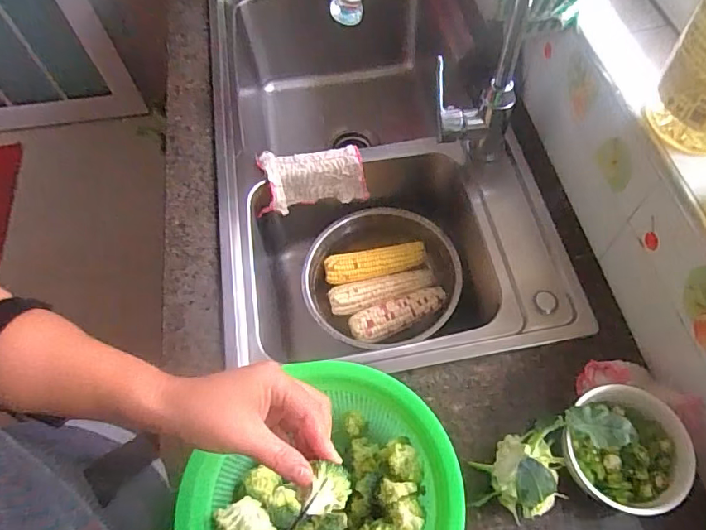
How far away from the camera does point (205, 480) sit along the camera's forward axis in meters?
0.423

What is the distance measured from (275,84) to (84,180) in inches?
52.15

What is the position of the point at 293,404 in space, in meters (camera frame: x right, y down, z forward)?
(-0.042, 0.099, 0.344)

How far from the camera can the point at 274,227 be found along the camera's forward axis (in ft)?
2.412

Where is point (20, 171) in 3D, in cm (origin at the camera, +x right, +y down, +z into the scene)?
(-128.9, -36.3, 198.5)

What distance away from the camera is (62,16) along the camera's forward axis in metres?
1.592

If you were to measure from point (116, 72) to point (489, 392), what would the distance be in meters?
1.821

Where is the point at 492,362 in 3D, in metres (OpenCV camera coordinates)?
(0.158, 0.110, 0.536)

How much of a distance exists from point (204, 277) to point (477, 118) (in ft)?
1.337

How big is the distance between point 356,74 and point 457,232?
0.495m

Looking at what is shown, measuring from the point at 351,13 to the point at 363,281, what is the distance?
1.205 feet

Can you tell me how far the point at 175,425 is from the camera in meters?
0.334

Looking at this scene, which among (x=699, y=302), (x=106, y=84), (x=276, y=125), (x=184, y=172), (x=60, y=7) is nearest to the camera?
(x=699, y=302)

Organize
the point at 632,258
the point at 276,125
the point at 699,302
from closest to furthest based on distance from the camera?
the point at 699,302 → the point at 632,258 → the point at 276,125

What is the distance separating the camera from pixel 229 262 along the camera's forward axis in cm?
62.4

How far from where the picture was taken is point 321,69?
1047 mm

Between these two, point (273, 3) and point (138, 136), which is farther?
point (138, 136)

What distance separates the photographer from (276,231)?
73.8 centimetres

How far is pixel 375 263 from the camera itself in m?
0.760

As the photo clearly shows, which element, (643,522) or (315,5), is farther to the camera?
(315,5)

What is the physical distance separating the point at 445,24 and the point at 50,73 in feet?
4.847

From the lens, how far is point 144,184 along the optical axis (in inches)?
79.25

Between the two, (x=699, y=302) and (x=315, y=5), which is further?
(x=315, y=5)
